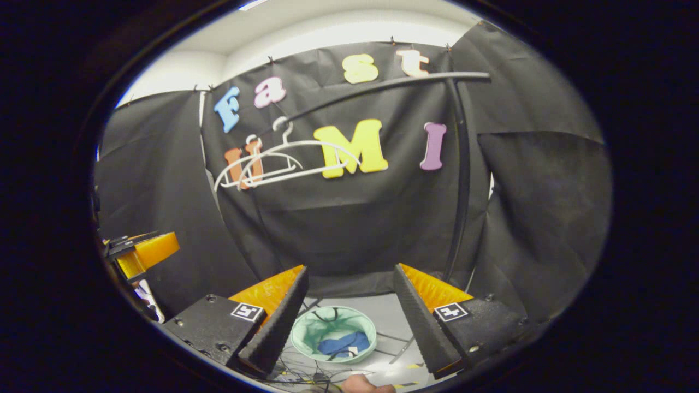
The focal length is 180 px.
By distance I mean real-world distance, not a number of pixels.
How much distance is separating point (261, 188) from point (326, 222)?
1.513ft

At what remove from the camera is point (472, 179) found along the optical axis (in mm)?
843

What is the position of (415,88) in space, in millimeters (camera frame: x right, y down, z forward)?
(359, -704, 729)

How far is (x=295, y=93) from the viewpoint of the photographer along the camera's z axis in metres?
0.763

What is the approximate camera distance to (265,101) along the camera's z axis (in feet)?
2.501

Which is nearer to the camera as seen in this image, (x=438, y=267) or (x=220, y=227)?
(x=220, y=227)

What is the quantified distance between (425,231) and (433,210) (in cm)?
17.6

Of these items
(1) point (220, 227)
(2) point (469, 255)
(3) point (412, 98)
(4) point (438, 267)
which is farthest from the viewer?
(4) point (438, 267)

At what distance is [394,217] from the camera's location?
101.5 cm

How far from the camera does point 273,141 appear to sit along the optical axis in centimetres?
85.0

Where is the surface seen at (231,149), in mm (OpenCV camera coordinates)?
(-720, -349, 831)

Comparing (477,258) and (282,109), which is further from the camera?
(477,258)

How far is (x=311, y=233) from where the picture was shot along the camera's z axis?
1054 millimetres

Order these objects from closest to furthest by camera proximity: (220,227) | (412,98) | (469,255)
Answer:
1. (412,98)
2. (220,227)
3. (469,255)

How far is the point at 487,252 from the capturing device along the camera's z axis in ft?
2.631

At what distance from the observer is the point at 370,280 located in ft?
4.145

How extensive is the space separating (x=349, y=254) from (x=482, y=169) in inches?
42.09

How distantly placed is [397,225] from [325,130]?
74.8 cm

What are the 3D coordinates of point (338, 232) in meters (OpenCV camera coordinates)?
(-0.078, 0.222, 1.060)

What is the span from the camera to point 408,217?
102.2cm

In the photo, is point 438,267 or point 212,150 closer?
point 212,150

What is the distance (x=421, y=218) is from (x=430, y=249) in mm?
308
